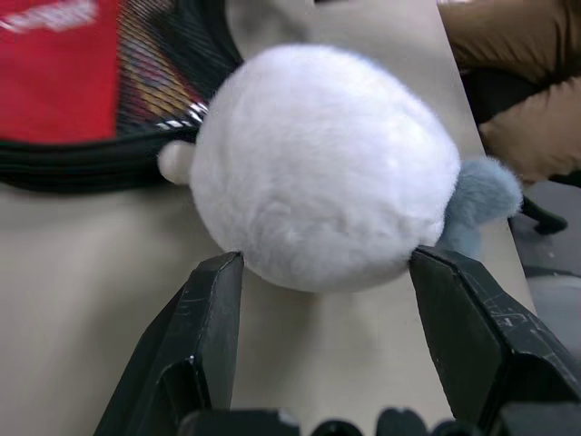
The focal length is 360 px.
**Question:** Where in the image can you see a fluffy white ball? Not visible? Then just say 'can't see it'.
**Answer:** [322, 173]

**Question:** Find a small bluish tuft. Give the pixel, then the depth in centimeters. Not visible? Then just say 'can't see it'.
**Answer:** [481, 195], 11.1 centimeters

